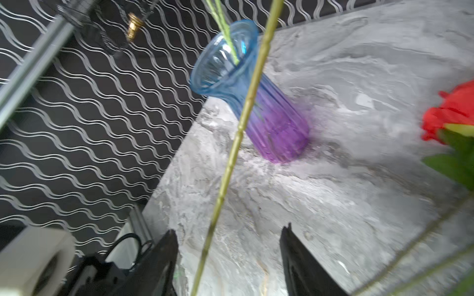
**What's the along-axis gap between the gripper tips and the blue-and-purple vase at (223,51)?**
0.201 m

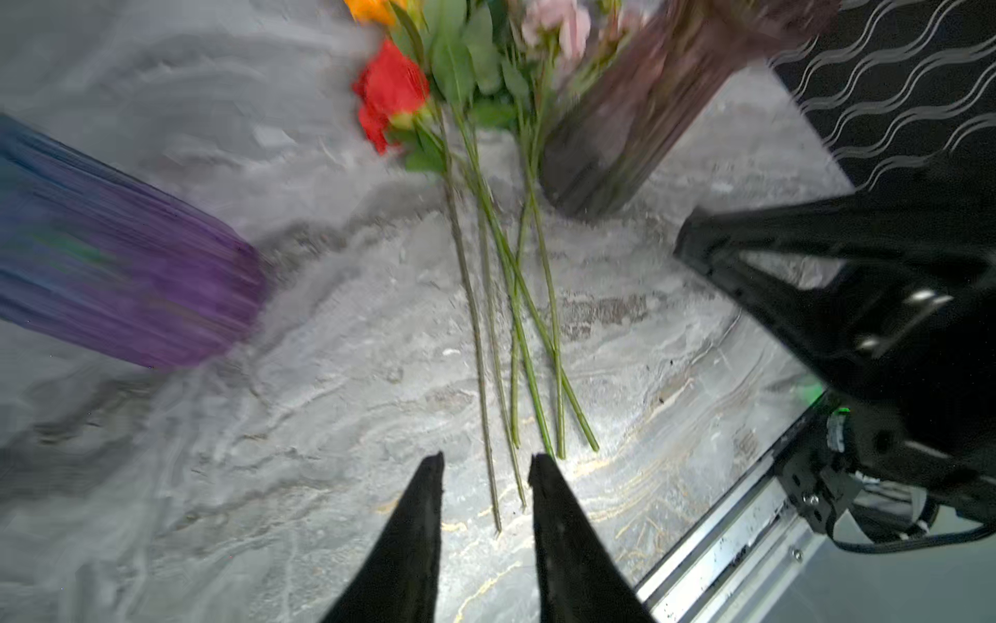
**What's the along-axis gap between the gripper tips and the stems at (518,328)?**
0.215 m

